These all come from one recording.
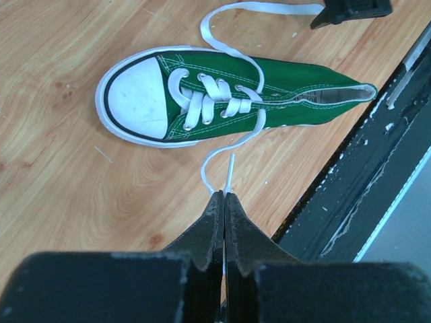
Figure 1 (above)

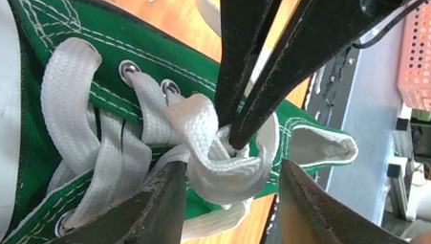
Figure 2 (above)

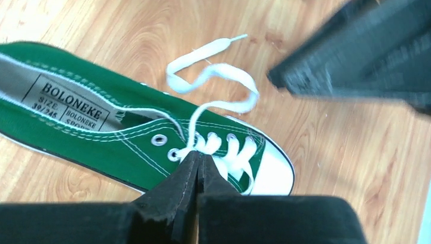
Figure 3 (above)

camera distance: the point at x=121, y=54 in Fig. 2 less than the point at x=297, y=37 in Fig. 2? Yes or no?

no

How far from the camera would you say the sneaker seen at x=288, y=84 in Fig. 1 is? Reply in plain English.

The sneaker seen at x=288, y=84 in Fig. 1 sits about 283mm away.

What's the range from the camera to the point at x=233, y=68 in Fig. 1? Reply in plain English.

About 277mm from the camera.

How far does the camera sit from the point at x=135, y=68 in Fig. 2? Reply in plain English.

Estimated at 136mm.

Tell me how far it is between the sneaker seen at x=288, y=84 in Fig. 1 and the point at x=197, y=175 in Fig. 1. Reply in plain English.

It comes to 132mm.

